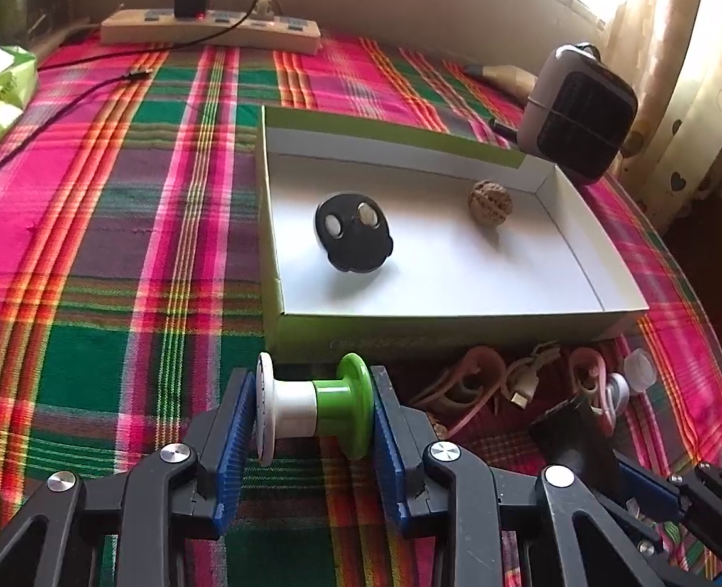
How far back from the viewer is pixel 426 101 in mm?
363

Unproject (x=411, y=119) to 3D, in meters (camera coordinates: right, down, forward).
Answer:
(0.050, -0.157, 0.325)

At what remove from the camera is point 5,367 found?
103 mm

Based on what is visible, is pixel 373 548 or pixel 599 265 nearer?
pixel 373 548

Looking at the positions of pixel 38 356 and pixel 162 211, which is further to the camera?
pixel 162 211

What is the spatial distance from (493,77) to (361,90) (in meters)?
0.301

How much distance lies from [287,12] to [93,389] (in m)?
0.552

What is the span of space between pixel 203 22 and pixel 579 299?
1.432 ft

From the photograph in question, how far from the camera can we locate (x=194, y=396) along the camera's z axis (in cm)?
13.0

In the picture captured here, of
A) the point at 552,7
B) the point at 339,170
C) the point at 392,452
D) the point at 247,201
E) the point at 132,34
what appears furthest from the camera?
the point at 552,7

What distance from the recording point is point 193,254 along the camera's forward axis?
0.167m

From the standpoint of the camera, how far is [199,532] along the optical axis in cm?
6.3

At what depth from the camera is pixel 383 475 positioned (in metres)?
0.087

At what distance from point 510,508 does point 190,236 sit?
0.559 ft

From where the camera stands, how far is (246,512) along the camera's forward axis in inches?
4.42

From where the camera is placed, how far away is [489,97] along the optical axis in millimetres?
469

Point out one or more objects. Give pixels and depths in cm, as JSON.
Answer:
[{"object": "walnut", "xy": [491, 203], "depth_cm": 23.3}, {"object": "power strip", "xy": [210, 29], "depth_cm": 31.7}, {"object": "open box", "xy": [433, 321], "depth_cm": 14.1}, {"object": "plaid cloth", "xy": [56, 261], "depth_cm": 13.8}]

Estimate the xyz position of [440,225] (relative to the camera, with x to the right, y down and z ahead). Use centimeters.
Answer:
(4.9, -4.1, 23.2)
